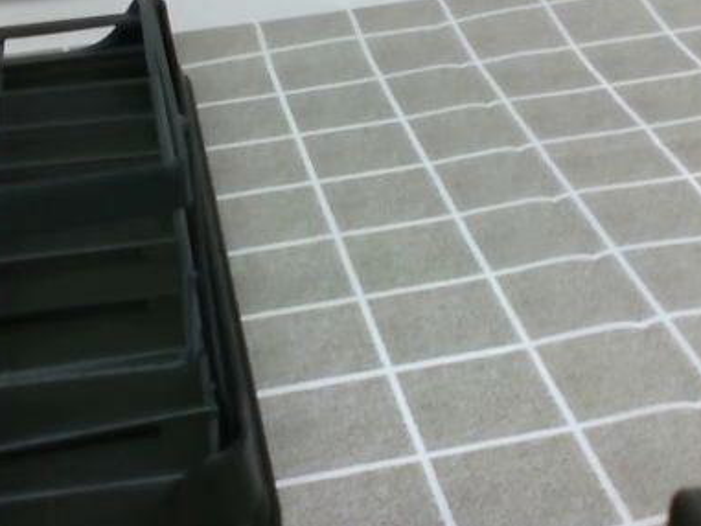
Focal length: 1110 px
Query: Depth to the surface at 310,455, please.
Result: around 27.9 cm
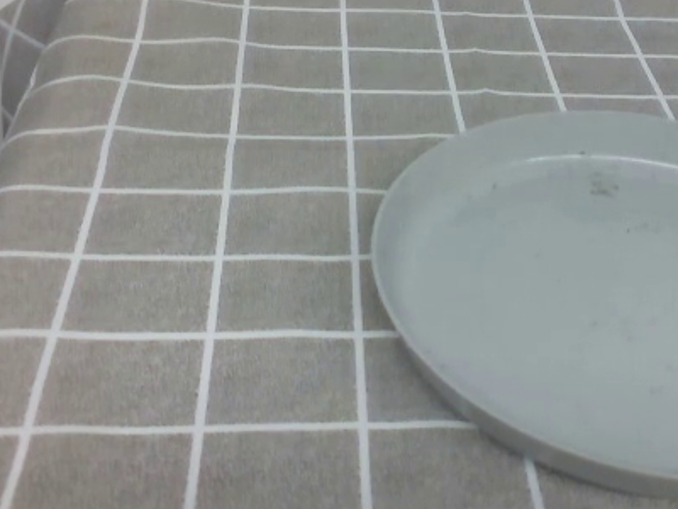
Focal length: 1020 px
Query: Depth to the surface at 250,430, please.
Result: around 31.8 cm
